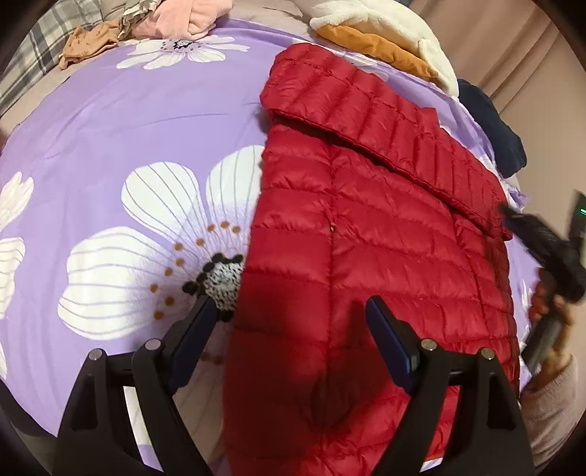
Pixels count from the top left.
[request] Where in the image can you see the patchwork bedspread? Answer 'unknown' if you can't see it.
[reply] unknown
[request] What's the z-distance of pixel <392, 188> from the camera?
[reply] 191 millimetres.
[request] Distance of the red quilted puffer jacket near <366, 238> from camera < 300 millimetres? Return a boolean. Answer 'unknown' if you can't see it.
[reply] True
[request] Point to a purple flowered bedspread. Answer 'unknown' if you can't see it.
[reply] <128, 121>
